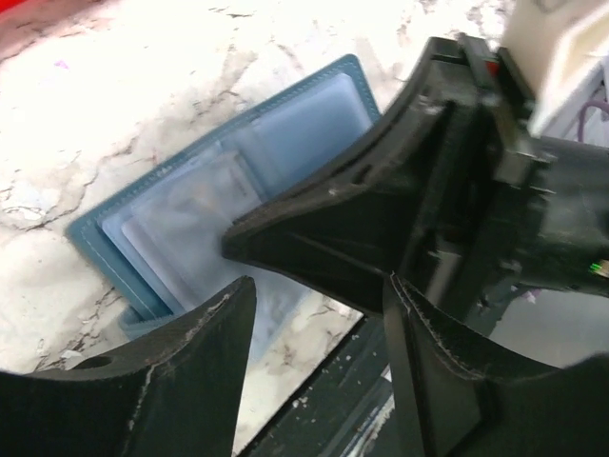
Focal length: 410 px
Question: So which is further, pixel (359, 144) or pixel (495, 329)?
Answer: Pixel (495, 329)

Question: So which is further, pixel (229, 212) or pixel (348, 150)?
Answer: Pixel (229, 212)

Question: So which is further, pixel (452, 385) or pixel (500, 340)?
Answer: Pixel (500, 340)

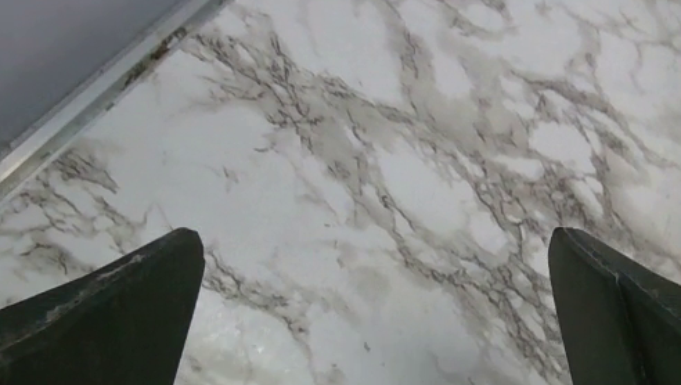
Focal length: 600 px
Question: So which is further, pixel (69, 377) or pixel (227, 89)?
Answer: Pixel (227, 89)

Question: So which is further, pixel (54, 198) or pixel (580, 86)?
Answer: Pixel (580, 86)

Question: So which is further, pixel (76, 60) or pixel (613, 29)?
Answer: Pixel (613, 29)

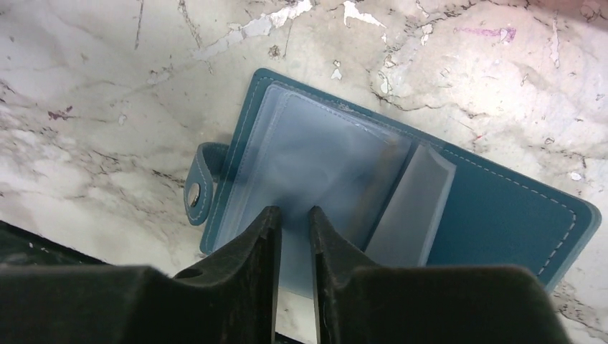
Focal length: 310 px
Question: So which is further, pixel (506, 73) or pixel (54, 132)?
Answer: Pixel (54, 132)

